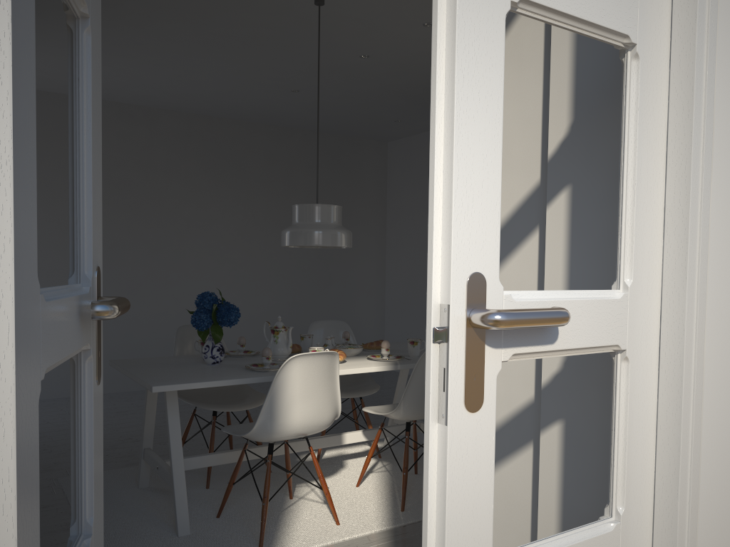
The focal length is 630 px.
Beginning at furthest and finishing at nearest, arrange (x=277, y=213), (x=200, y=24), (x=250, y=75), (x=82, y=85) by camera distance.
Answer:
(x=277, y=213) > (x=250, y=75) > (x=200, y=24) > (x=82, y=85)

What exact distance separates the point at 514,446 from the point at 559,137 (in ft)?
2.70

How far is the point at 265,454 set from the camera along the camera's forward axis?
10.5ft

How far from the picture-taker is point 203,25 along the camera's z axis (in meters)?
3.76

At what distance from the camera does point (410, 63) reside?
4386 mm

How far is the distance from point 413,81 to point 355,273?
261cm

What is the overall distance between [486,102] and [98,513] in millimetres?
997

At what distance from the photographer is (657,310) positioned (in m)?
1.24

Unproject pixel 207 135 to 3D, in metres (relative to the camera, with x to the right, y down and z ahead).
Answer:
(-1.49, -1.55, 6.00)

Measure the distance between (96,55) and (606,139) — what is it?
107 centimetres

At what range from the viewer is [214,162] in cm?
605

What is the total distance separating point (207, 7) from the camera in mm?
3495

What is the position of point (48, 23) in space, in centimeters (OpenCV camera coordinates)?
(-189, -164, 377)

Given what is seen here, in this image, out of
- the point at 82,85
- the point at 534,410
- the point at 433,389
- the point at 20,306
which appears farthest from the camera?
the point at 534,410

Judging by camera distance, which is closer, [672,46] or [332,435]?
[672,46]

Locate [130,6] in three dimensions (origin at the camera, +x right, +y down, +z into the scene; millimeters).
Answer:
(-1298, -1616, 3490)

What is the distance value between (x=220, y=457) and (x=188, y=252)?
3262 mm

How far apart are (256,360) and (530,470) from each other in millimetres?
1838

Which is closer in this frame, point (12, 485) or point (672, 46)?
point (12, 485)

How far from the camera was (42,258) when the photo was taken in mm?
5280

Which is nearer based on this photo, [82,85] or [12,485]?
[12,485]

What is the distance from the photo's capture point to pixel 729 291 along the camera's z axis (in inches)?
50.5

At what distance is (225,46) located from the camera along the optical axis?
4113 millimetres
